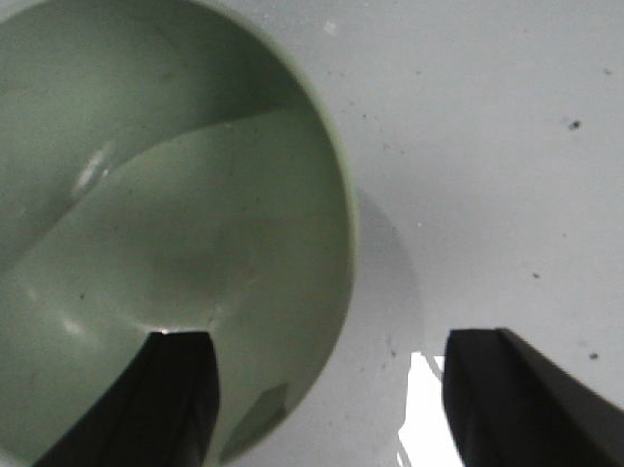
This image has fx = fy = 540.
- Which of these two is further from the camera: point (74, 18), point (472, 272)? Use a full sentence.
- For point (74, 18) versus point (472, 272), the deeper object is point (472, 272).
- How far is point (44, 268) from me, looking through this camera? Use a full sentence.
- The range from the camera to point (44, 268) is 204mm.
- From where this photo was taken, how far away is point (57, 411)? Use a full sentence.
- The estimated depth of point (57, 411) from the camera is 182mm.
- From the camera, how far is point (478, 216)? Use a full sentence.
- Point (478, 216) has a depth from the camera of 199mm.
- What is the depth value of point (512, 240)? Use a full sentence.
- The camera is separated from point (512, 240) by 198mm.
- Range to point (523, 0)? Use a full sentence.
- As far as I can tell, point (523, 0) is 197mm from the camera.
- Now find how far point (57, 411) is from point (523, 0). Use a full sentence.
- The distance from point (523, 0) to point (57, 411) is 215mm.
